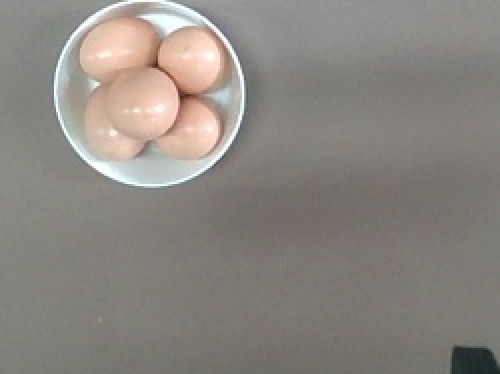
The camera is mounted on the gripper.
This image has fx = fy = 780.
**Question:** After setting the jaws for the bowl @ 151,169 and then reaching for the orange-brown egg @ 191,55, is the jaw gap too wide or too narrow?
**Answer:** too wide

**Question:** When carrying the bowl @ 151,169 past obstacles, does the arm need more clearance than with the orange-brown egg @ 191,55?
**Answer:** yes

